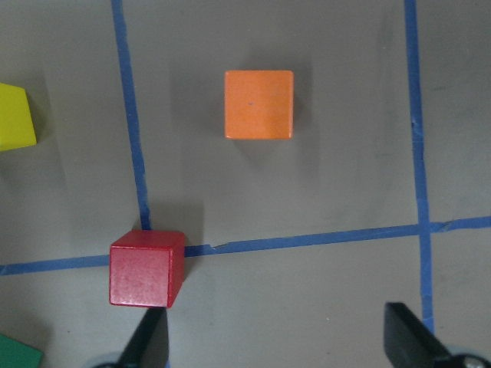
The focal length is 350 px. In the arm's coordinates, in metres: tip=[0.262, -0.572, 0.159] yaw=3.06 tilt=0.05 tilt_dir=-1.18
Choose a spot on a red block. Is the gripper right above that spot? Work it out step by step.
Red block: at (147, 257)
Spot straight below the gripper: (265, 240)
Error right in the image ~ -0.090 m
Error up in the image ~ 0.000 m
Image right, in the arm's axes = (cos(yaw), sin(yaw)) = (cos(3.06), sin(3.06)) = (-0.997, 0.082)
Image up, in the arm's axes = (-sin(yaw), cos(yaw)) = (-0.082, -0.997)
Move = error right * image right + error up * image up = -0.090 * (-0.997, 0.082) + 0.000 * (-0.082, -0.997) = (0.090, -0.007) m
Target = tip + move = (0.262, -0.572) + (0.090, -0.007) = (0.352, -0.579) m
Length of the move = sqrt(0.090**2 + (-0.007)**2) = 0.090 m
Lined up (within 0.02 m)? 0.090 >= 0.02, so no
